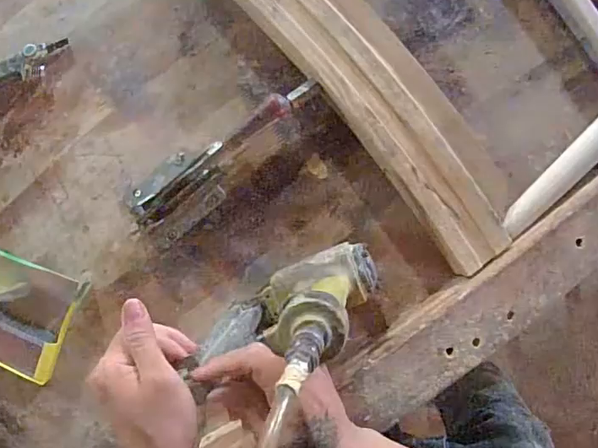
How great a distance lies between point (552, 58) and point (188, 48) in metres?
0.454

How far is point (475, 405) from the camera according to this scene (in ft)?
2.188

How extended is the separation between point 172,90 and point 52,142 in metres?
0.150

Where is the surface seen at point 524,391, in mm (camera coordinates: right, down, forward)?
(718, 480, 1446)

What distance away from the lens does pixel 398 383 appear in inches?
19.48

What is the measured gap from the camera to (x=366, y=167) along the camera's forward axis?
577 millimetres

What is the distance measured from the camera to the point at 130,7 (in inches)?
22.06

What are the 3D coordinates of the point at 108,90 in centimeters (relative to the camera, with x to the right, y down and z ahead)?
(-20.9, -16.3, 55.7)

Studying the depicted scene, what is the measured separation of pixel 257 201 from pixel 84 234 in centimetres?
19.7

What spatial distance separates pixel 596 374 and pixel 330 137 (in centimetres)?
142.0

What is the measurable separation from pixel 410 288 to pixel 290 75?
276 mm

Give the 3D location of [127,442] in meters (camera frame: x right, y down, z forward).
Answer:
(-0.123, 0.154, 0.331)

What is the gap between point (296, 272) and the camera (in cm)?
51.8

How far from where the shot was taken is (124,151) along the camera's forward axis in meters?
0.554

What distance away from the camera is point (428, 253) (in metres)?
0.587

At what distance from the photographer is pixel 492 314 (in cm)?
50.7

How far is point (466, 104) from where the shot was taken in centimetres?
58.9
